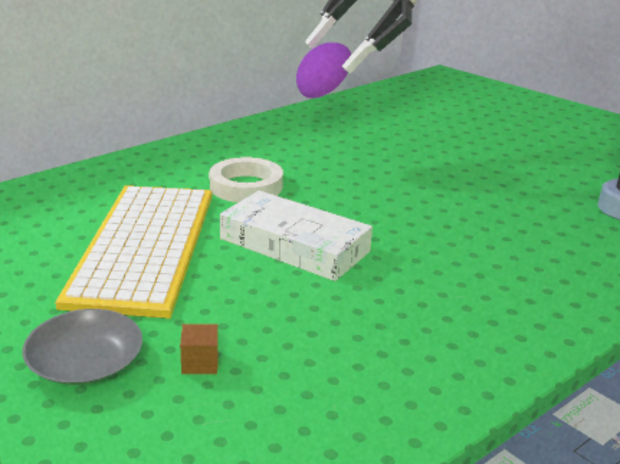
what is distance of the keyboard @ (138, 253) to the camera
Say it as you would aloud. Eighty-seven centimetres
Between the surface at (350, 266) and the cube @ (199, 349), which is nearer the lens? The cube @ (199, 349)
what is distance between the box @ (297, 234) and the keyboard @ (138, 253)
Say it as you would aloud. Nineteen centimetres
Give me the depth of the box @ (297, 234). Say it as you would aloud. Eighty-nine centimetres
what is distance of the surface at (122, 193) to the camera
Say it as you would aloud. One hundred two centimetres
Report the depth value at the surface at (125, 323). Say it as you would aloud. Seventy-four centimetres
